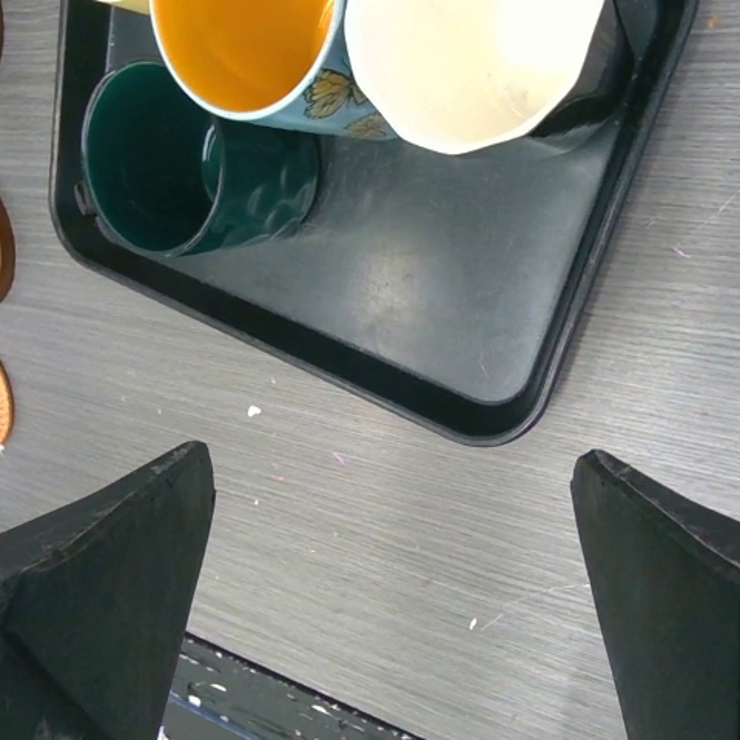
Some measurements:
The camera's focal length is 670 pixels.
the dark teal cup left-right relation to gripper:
Left.
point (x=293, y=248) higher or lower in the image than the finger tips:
Higher.
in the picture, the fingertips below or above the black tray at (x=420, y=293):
Below.
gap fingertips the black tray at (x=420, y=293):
21.3 centimetres.
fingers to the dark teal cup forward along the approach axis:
23.3 centimetres.
